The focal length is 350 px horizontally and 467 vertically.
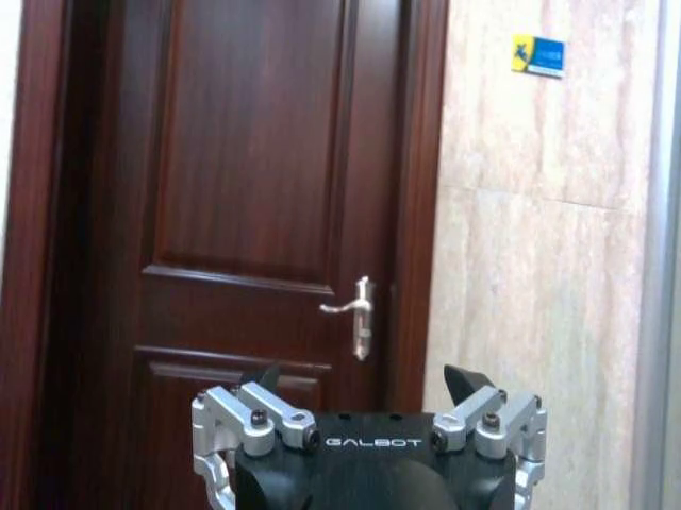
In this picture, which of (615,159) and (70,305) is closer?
(70,305)

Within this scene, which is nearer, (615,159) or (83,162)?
(83,162)

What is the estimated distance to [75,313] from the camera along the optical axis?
0.730 m

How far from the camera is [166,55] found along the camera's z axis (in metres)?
0.792

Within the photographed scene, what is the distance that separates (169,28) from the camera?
31.28 inches

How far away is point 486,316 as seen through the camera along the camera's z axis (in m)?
0.744

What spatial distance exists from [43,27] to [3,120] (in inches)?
6.14

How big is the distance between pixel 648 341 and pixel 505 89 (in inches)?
20.52

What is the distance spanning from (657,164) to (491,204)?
1.286ft

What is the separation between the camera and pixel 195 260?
2.576 feet

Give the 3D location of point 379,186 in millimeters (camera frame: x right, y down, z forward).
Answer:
(80, -130, 828)

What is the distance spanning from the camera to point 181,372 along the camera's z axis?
2.543 ft

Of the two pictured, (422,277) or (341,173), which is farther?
(341,173)

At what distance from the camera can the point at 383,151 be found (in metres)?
0.831

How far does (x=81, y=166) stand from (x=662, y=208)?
1.261 meters

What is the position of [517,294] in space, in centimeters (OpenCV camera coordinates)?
(37.4, 5.9, 75.1)

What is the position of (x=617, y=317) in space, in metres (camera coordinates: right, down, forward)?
(0.610, 0.098, 0.770)

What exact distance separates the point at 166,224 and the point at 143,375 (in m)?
0.259

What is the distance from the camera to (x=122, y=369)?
30.06 inches

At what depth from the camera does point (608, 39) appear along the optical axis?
78.6 centimetres

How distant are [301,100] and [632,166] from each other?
770 mm
